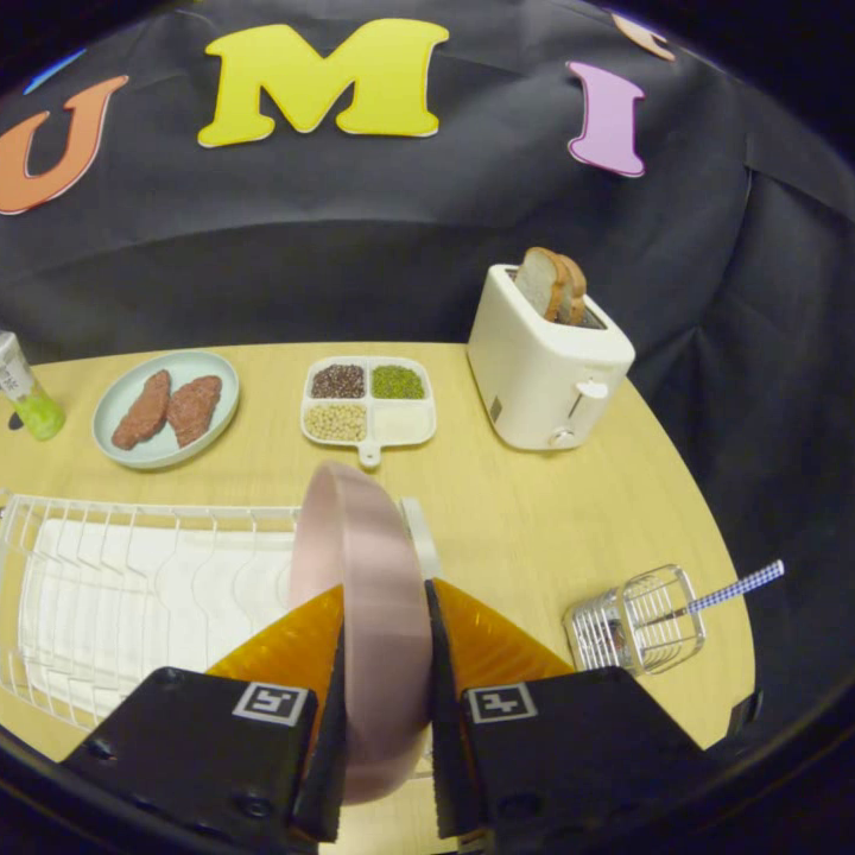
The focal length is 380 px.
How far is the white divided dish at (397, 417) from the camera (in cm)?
47.5
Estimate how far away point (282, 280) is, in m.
0.56
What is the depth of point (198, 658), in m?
0.25
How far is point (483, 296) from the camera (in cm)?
47.4
